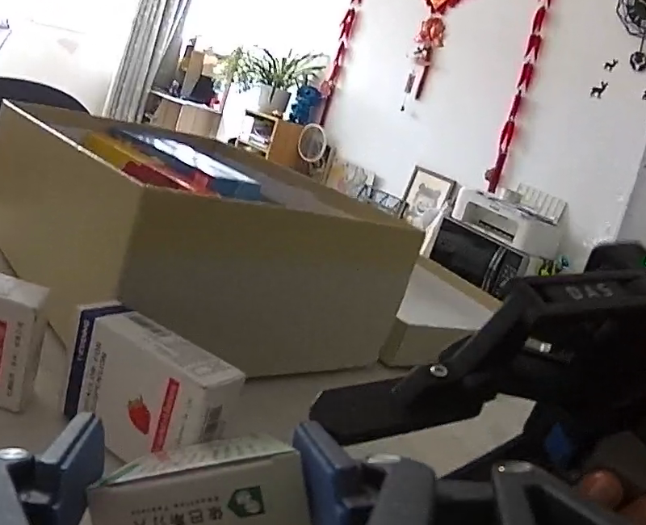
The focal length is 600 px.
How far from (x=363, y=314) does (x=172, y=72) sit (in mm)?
5015

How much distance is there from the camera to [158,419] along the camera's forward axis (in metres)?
0.238

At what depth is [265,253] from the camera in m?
0.337

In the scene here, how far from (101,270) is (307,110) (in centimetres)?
348.5

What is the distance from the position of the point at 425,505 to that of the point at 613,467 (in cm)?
14.7

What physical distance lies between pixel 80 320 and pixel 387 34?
335.9 cm

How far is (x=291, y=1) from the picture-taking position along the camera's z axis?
398.4cm

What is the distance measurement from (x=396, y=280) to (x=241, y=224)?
157 millimetres

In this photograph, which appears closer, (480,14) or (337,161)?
(480,14)

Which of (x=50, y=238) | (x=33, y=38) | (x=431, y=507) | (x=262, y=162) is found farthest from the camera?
(x=33, y=38)

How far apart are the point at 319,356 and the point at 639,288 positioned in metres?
0.251

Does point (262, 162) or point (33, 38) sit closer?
point (262, 162)

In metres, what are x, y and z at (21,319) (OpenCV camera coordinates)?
(-0.131, 0.025, 0.240)

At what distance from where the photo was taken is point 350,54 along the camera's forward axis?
11.550ft

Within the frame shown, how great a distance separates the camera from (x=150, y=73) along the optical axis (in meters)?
4.715

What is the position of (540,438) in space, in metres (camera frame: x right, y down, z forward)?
(0.090, 0.068, 0.226)

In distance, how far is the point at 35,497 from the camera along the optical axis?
0.100 m

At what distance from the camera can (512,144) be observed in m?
2.656

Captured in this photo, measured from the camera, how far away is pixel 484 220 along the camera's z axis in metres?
2.379

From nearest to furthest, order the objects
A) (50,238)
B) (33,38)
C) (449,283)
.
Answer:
1. (50,238)
2. (449,283)
3. (33,38)

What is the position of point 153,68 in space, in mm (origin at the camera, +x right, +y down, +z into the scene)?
(-1366, -1643, 4716)

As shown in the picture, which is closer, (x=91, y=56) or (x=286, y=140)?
(x=286, y=140)

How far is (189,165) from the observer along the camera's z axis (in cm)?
46.0
